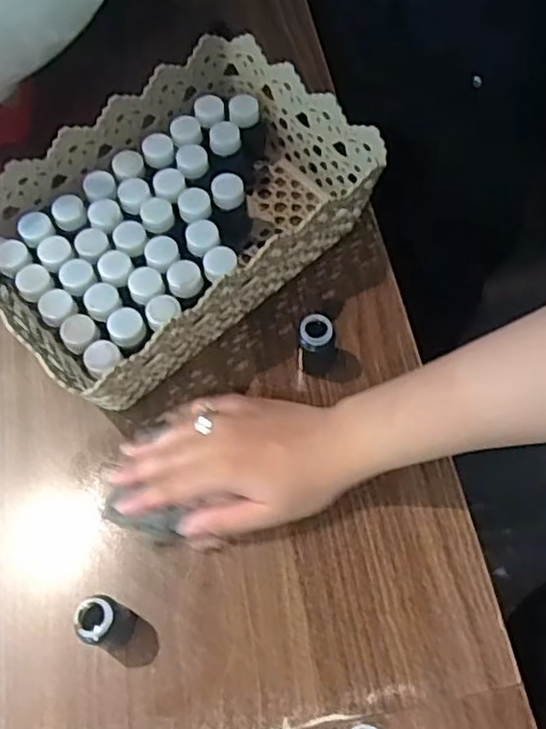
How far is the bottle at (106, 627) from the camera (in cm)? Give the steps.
Opposite edges: (74, 612), (134, 632)
Physical size ≈ 3.9 cm
Size in the image = sqrt((134 - 74)^2 + (632 - 612)^2) = 63 px
Focal length ≈ 680 px
Depth = focal length * physical size / size in the image = 680 * 3.9 / 63 = 42.1 cm
